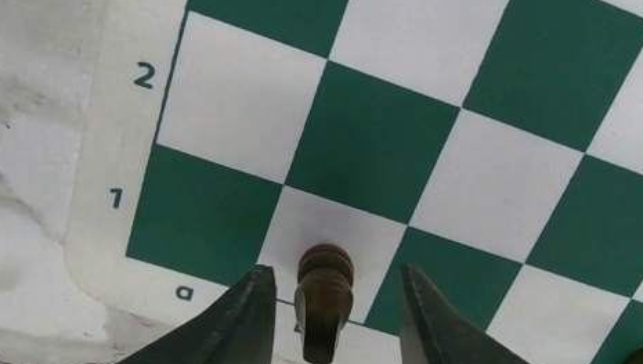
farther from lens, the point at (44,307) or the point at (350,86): point at (44,307)
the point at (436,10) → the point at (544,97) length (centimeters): 4
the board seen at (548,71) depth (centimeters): 15
